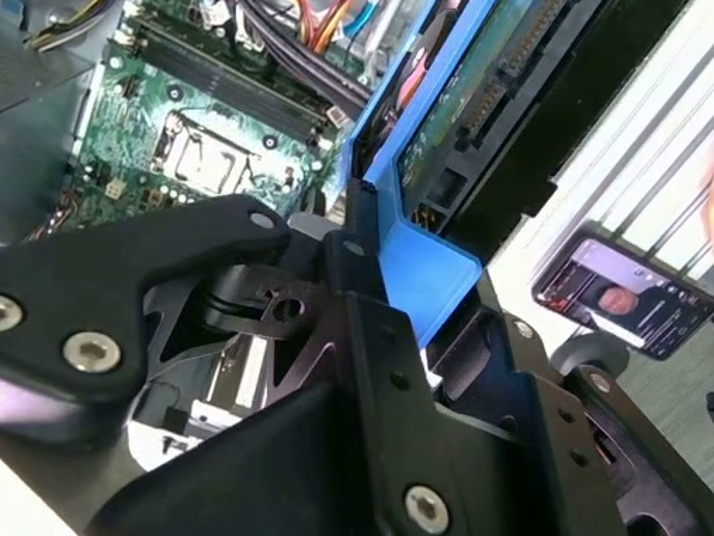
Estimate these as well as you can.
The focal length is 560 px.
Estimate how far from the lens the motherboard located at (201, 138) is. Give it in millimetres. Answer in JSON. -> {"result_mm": 411}
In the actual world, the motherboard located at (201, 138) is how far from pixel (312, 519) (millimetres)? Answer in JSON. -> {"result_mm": 384}
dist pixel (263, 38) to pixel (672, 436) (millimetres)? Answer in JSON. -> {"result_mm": 1939}
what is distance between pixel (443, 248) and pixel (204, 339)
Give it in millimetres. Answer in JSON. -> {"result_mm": 57}
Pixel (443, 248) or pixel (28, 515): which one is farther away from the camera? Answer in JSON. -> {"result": "pixel (443, 248)"}
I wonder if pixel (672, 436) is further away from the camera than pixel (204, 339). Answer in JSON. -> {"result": true}
